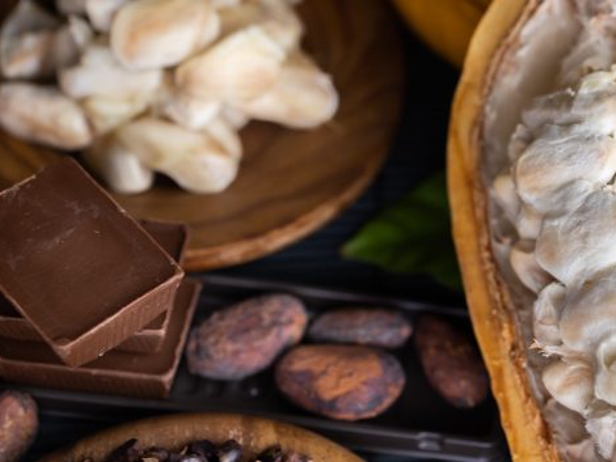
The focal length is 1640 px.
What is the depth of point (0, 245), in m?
0.268
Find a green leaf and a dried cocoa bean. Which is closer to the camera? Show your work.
Green leaf: at (412, 236), depth ≈ 33.4 cm
Dried cocoa bean: at (341, 380), depth ≈ 29.8 cm
Depths: 29.8 < 33.4
Answer: dried cocoa bean
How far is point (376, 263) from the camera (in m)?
0.332
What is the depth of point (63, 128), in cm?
31.0
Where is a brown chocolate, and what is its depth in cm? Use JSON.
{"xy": [70, 259], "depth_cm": 26.9}
